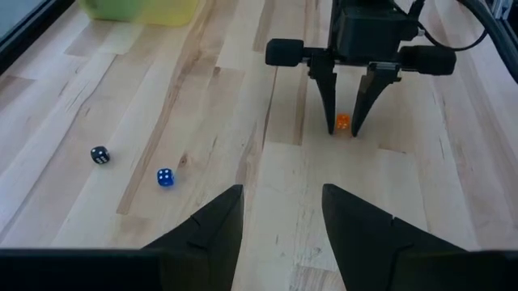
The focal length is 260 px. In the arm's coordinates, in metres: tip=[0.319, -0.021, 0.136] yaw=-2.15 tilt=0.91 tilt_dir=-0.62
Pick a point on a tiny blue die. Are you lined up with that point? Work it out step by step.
Tiny blue die: at (165, 178)
Spot straight below the gripper: (266, 258)
Gap right in the image: about -0.101 m
Gap up in the image: about 0.072 m
Image right, in the arm's axes = (cos(yaw), sin(yaw)) = (cos(-2.15), sin(-2.15)) = (-0.547, -0.837)
Image up, in the arm's axes = (-sin(yaw), cos(yaw)) = (0.837, -0.547)
Move = gap right * image right + gap up * image up = -0.101 * (-0.547, -0.837) + 0.072 * (0.837, -0.547) = (0.116, 0.045) m
Target = tip + move = (0.319, -0.021) + (0.116, 0.045) = (0.435, 0.024) m
Length of the move = sqrt(0.116^2 + 0.045^2) = 0.124 m
Lined up (within 0.02 m)? 0.124 >= 0.02, so no
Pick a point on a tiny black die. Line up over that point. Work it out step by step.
Tiny black die: at (99, 155)
Spot straight below the gripper: (266, 258)
Gap right in the image: about -0.175 m
Gap up in the image: about 0.097 m
Image right, in the arm's axes = (cos(yaw), sin(yaw)) = (cos(-2.15), sin(-2.15)) = (-0.547, -0.837)
Image up, in the arm's axes = (-sin(yaw), cos(yaw)) = (0.837, -0.547)
Move = gap right * image right + gap up * image up = -0.175 * (-0.547, -0.837) + 0.097 * (0.837, -0.547) = (0.177, 0.093) m
Target = tip + move = (0.319, -0.021) + (0.177, 0.093) = (0.496, 0.072) m
Length of the move = sqrt(0.177^2 + 0.093^2) = 0.200 m
Lined up already (within 0.02 m)? 0.200 >= 0.02, so no
